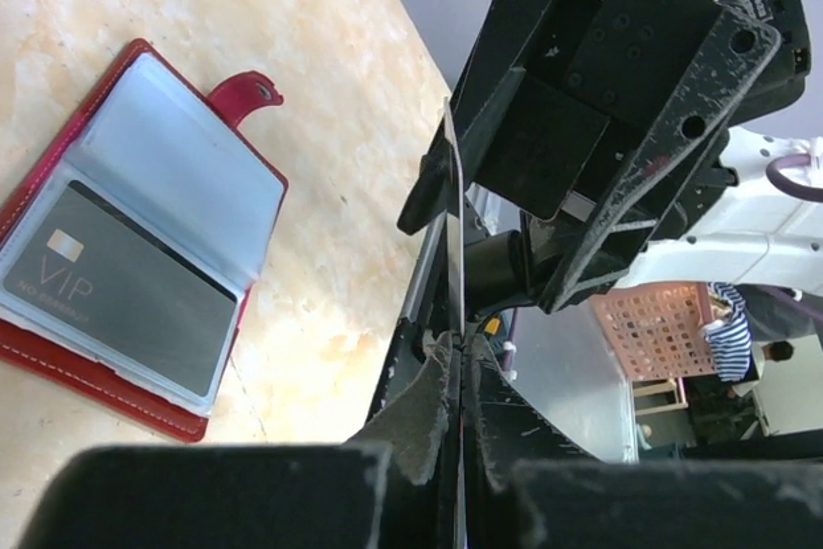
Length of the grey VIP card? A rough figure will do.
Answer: Along its longest axis, the grey VIP card measures 3 in.
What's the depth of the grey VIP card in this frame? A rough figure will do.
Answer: From where the picture was taken, the grey VIP card is about 8 in away.
